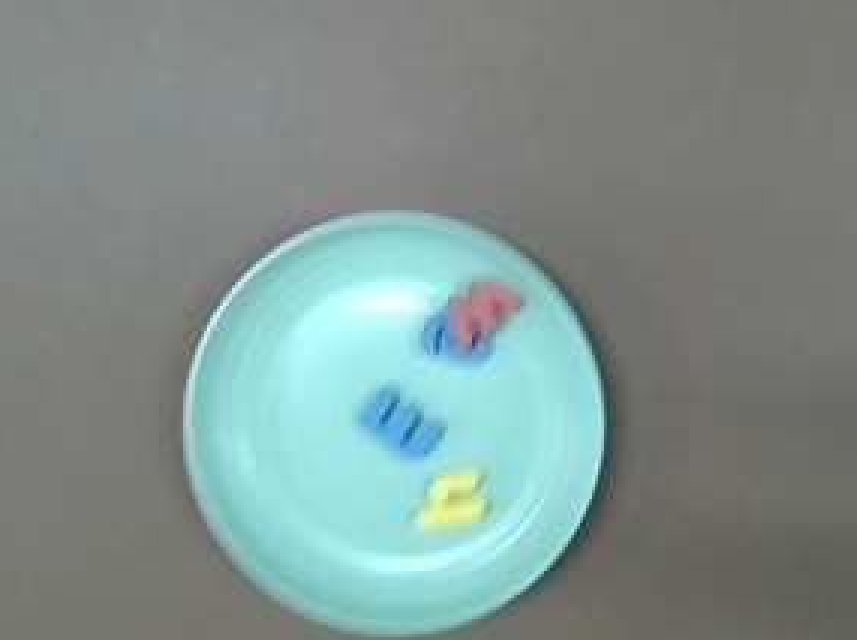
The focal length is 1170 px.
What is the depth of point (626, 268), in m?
0.57
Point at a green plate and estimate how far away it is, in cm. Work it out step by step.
Position in the image: (266, 491)
Endpoints: (396, 211), (396, 635)
Size in the image = 635 - 211 = 424 px
Physical size ≈ 20.3 cm
Depth = focal length · physical size / size in the image = 1170 · 20.3 / 424 = 56.0 cm
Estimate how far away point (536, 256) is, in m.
0.57
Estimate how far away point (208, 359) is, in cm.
56.1
